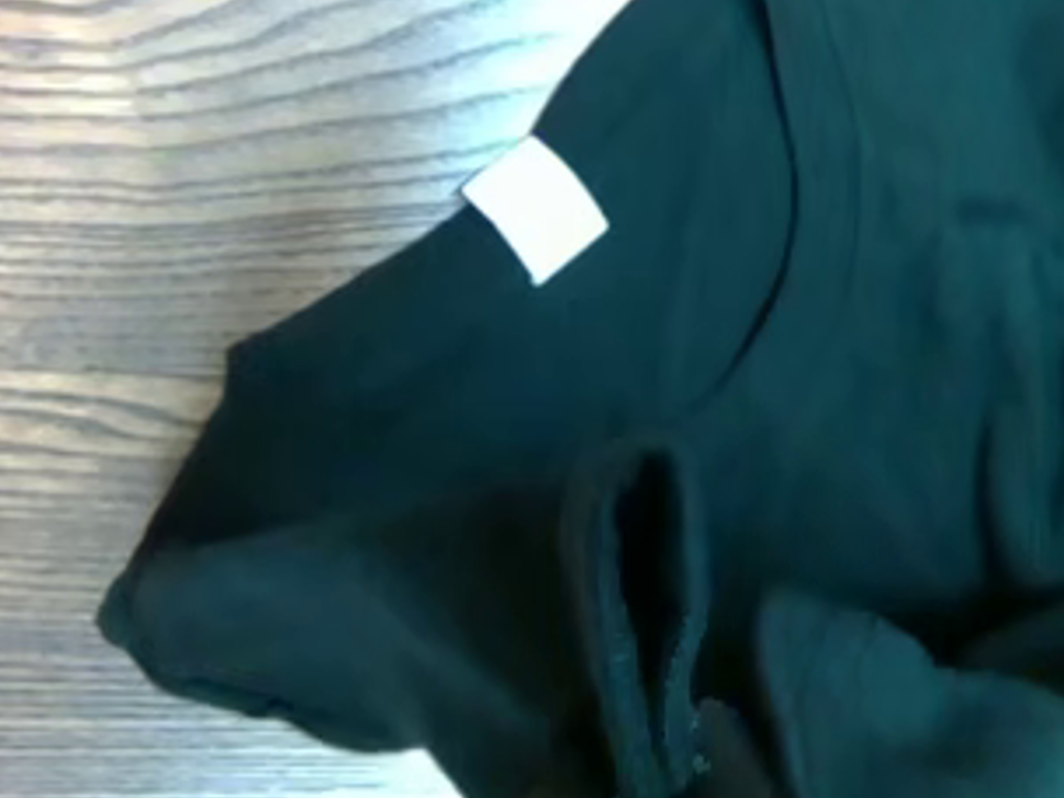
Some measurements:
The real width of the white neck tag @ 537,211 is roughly three centimetres.
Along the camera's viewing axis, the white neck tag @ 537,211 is thirty-two centimetres out.
